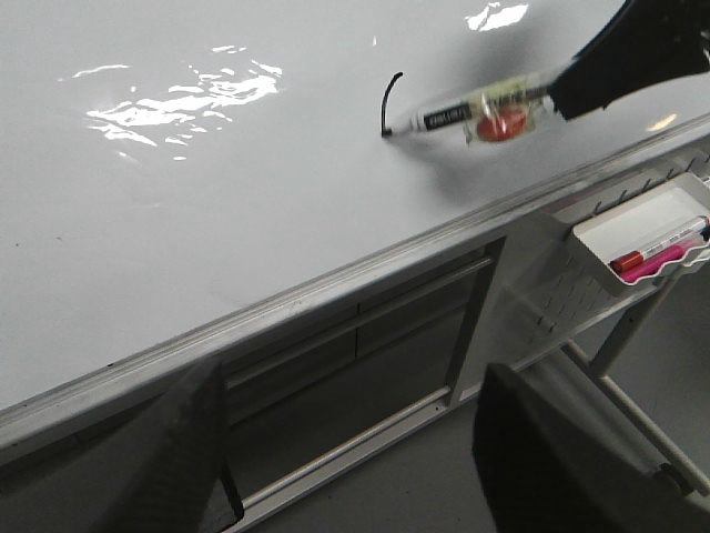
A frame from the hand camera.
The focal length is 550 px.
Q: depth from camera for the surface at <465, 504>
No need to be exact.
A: 105 cm
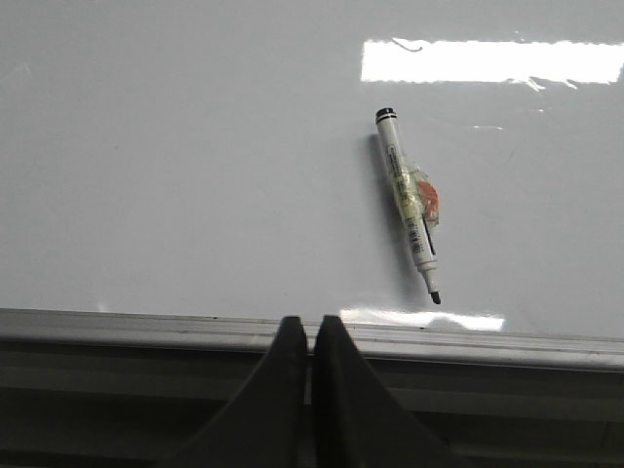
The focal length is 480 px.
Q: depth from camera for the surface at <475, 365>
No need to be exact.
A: 31 cm
